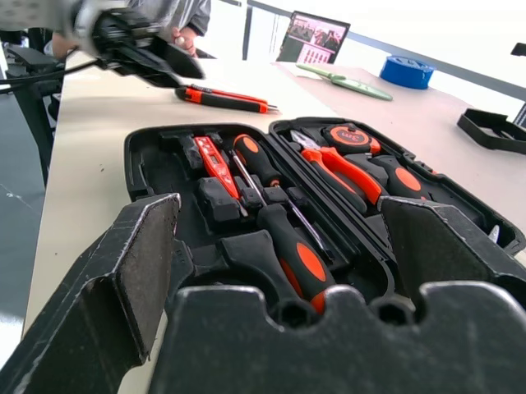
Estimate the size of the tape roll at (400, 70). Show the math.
Actual size ≈ 10.9 cm
Edge pixels: (384, 66), (429, 79)
Apparent size = √((429 − 384)² + (79 − 66)²) = 47 px
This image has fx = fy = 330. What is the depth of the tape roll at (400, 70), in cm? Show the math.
Distance from the camera = focal length × actual size ÷ apparent size = 330 × 10.9 ÷ 47 = 76.5 cm
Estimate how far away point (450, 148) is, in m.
0.503
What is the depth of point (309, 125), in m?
0.408
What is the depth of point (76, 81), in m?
0.484
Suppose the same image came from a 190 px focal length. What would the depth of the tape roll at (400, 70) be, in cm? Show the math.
Distance from the camera = focal length × actual size ÷ apparent size = 190 × 10.9 ÷ 47 = 44.1 cm
